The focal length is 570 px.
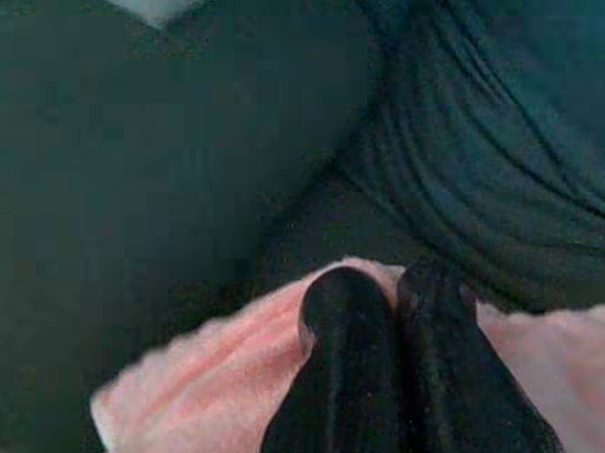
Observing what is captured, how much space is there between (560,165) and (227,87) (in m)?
0.40

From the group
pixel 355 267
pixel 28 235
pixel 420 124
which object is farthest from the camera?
pixel 420 124

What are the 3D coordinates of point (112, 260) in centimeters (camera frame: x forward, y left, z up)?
(33.0, 10.7, -1.9)

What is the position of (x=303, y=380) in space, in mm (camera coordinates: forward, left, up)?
(73, 0, -20)

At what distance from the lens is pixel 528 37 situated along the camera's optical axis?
0.60m

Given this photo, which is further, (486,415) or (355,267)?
(355,267)

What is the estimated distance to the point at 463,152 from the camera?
2.118 ft

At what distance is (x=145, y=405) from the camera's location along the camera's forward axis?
0.452ft

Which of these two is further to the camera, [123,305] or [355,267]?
[123,305]

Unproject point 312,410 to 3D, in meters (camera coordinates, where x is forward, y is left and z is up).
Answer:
(0.065, -0.001, -0.021)

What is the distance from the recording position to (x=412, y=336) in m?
0.08

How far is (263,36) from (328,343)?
0.48 meters

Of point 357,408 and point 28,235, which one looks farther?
point 28,235

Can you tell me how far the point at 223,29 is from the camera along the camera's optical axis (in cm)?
48.1

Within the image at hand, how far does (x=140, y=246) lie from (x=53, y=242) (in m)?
0.05

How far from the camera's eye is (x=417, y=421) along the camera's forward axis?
0.210 feet

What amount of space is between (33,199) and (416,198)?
453mm

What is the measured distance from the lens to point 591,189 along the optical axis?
2.080ft

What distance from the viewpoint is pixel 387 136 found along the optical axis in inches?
26.66

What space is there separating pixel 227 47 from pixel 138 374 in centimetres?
36.2

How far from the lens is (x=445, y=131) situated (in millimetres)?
649

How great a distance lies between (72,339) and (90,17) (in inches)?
8.84

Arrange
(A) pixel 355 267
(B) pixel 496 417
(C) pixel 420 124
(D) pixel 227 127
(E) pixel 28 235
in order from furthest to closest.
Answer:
(C) pixel 420 124 > (D) pixel 227 127 > (E) pixel 28 235 > (A) pixel 355 267 > (B) pixel 496 417
